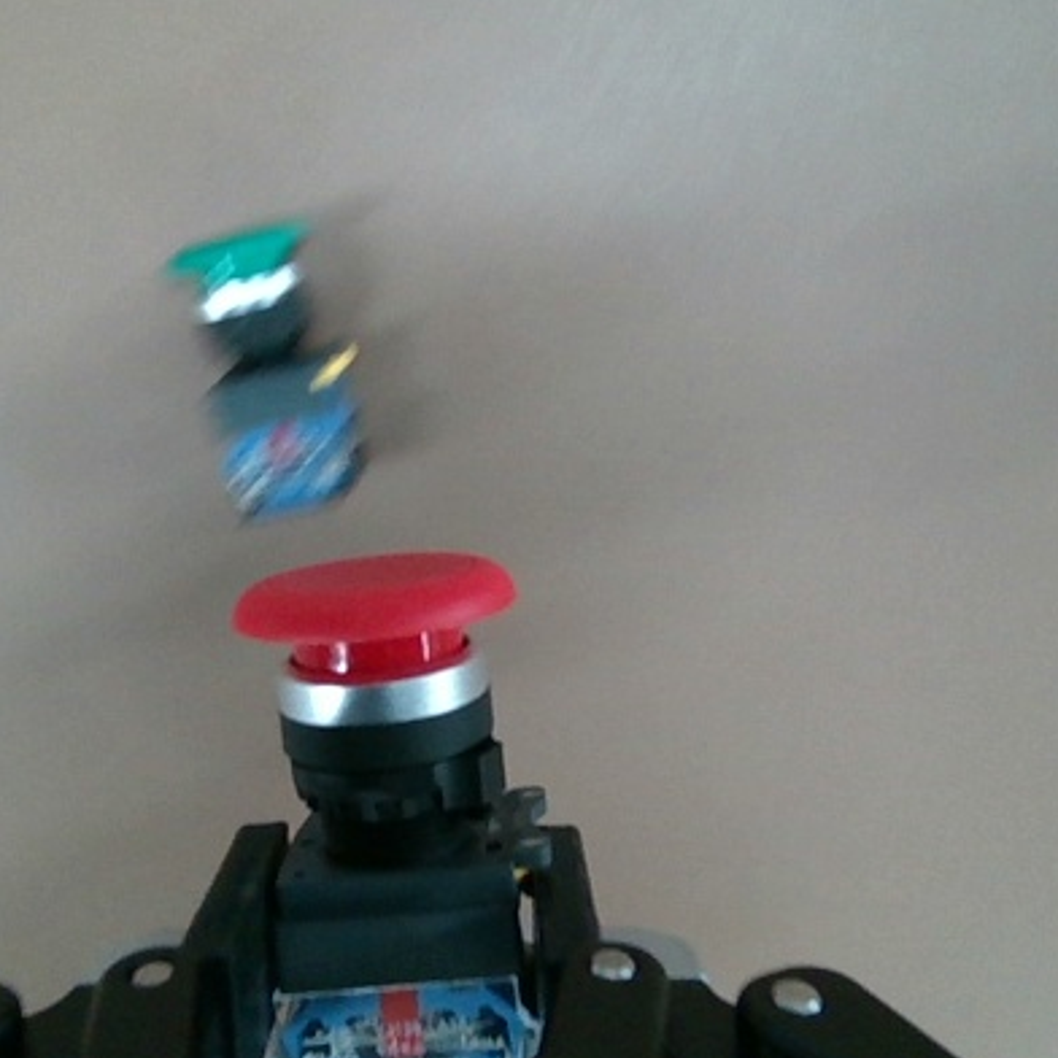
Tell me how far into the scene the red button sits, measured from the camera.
The depth is 0.142 m.
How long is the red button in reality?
About 0.039 m, I think.
